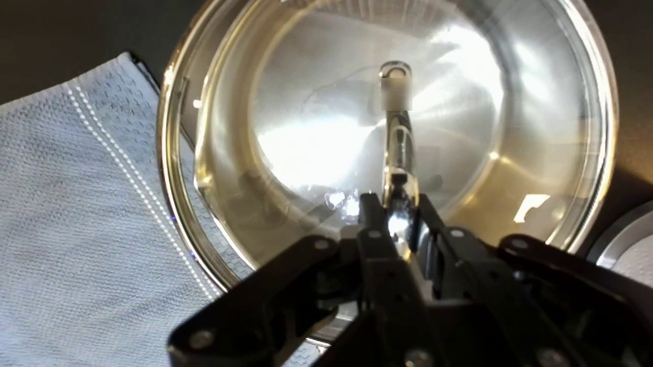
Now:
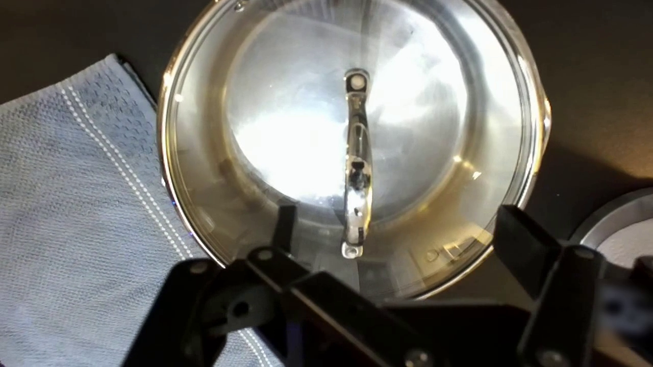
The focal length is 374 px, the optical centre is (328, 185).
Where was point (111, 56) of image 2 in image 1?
[124, 54]
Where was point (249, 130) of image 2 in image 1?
[274, 133]
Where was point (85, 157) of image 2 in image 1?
[91, 163]
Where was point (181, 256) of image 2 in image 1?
[191, 268]
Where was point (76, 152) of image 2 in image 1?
[81, 157]
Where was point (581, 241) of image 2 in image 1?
[604, 251]
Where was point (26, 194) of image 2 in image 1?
[24, 203]
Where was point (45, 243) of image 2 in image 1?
[42, 255]
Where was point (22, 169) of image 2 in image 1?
[20, 175]
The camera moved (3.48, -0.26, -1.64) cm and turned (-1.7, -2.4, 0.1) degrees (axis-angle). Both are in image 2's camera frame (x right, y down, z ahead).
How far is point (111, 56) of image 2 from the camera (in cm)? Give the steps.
In image 1: (124, 54)
Lens distortion: small
With the camera's turn undone = (124, 54) rotated by (1.7, 2.4, -0.1) degrees = (142, 45)
Disparity in x = 142 - 111 = 31 px
Pixels from centre = 142 - 328 = -186 px
Depth = (focal length * move right - pixels from centre * move ahead) / disparity = (374 * 3.48 - (-186) * (-1.64)) / 31 = (1301.52 - 305.04) / 31 = 996.48 / 31 = 32.1 cm
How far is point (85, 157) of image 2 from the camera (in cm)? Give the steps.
In image 1: (91, 163)
Lens distortion: small
With the camera's turn undone = (91, 163) rotated by (1.7, 2.4, -0.1) degrees = (112, 153)
Disparity in x = 112 - 85 = 27 px
Pixels from centre = 112 - 328 = -216 px
Depth = (focal length * move right - pixels from centre * move ahead) / disparity = (374 * 3.48 - (-216) * (-1.64)) / 27 = (1301.52 - 354.24) / 27 = 947.28 / 27 = 35.1 cm
